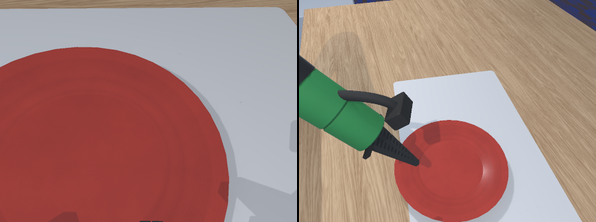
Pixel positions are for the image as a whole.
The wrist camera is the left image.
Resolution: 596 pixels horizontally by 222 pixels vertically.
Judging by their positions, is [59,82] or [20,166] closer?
[20,166]

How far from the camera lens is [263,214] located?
19.4 centimetres

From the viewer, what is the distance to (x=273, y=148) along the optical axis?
23.0 centimetres

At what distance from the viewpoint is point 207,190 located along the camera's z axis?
0.184 metres

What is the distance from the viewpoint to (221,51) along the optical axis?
30.0cm

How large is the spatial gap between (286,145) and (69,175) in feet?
0.677

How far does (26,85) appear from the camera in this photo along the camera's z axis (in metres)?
0.222

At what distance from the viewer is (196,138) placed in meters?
0.210

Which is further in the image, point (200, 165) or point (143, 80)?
point (143, 80)

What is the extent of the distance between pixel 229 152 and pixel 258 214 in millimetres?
56

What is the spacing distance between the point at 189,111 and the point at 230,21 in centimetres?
18.9

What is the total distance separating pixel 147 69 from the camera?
24.5 centimetres

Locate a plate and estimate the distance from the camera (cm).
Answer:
(94, 152), 20.2 cm

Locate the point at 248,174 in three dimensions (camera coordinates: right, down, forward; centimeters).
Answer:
(9.0, 5.8, 21.2)

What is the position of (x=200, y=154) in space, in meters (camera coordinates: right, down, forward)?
(0.045, 0.037, 0.202)

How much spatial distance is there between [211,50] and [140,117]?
0.139 m

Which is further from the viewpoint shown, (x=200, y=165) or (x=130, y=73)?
(x=130, y=73)

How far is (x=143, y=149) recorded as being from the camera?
0.209m
